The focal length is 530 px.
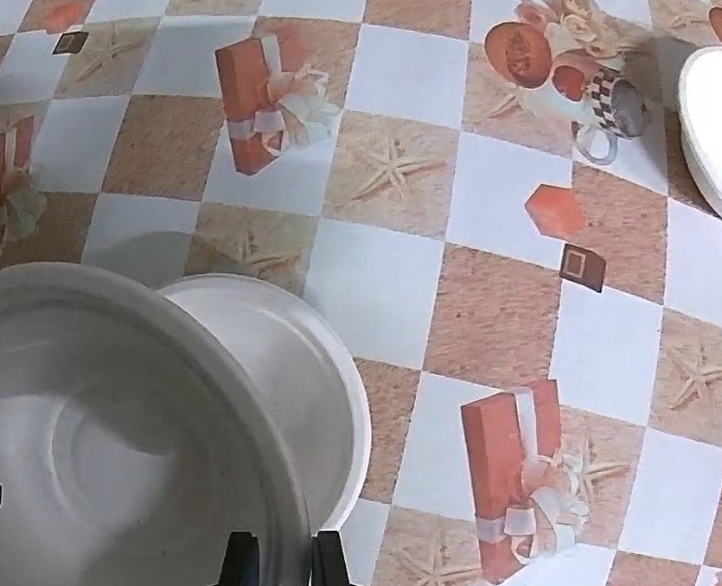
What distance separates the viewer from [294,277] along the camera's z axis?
0.25 meters

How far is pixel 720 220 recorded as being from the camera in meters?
0.26

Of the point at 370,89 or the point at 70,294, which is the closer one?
the point at 70,294

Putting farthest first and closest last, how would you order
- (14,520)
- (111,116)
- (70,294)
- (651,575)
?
(111,116) → (651,575) → (14,520) → (70,294)

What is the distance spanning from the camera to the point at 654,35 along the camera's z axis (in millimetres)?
287

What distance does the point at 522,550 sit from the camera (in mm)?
225

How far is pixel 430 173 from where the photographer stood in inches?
10.35

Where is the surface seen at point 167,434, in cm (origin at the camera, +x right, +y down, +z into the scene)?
(-5.7, 4.1, 14.6)

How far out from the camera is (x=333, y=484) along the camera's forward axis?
19.2 cm

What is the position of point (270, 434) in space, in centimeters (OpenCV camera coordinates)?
(-1.8, 2.8, 10.1)

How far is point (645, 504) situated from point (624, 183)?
166 mm

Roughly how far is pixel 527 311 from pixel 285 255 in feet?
0.39

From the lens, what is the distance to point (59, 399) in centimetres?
14.4

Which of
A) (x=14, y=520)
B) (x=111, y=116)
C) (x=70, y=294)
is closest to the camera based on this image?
(x=70, y=294)

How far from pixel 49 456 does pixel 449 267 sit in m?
0.19

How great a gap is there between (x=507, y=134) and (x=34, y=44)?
1.001 feet

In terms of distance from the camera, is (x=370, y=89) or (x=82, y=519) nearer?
(x=82, y=519)

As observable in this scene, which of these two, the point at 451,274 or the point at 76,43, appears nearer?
the point at 451,274

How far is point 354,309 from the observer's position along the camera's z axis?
0.817 ft

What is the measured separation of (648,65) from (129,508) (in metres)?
0.36

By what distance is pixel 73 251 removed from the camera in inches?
10.11

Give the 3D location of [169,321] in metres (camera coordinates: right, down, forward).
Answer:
(-0.038, 0.005, 0.101)

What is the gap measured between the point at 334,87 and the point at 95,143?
0.444 feet
